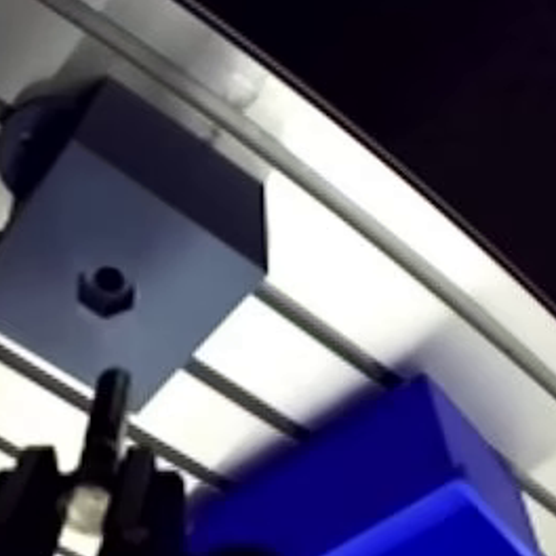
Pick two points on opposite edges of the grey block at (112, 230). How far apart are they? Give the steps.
True size ≈ 9.7 cm
Edge pixels: (32, 351), (182, 126)
Size in pixels = √((182 - 32)² + (351 - 126)²) = 270 px
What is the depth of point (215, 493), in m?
0.411
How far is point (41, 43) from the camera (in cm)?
27.0
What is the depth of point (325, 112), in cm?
28.8
